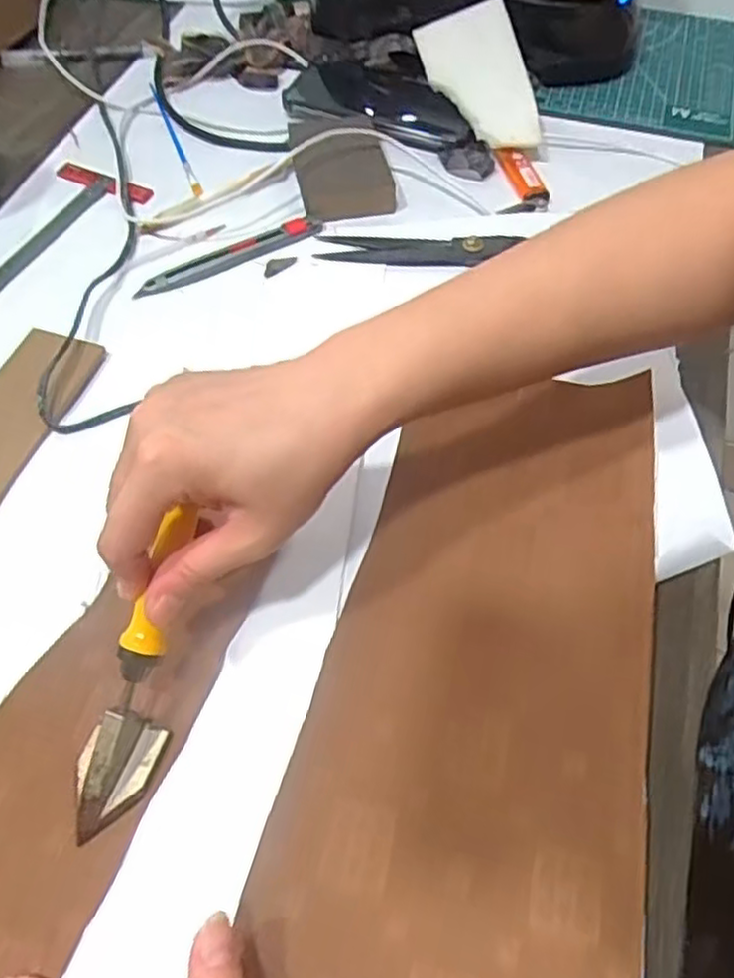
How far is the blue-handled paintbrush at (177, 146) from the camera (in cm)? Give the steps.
Edge pixels: (153, 84), (199, 198)
True size across the view: about 10.9 cm
Size in the image = sqrt((199 - 153)^2 + (198 - 84)^2) = 123 px
Focal length: about 700 px
Depth = focal length * true size / size in the image = 700 * 10.9 / 123 = 62.0 cm
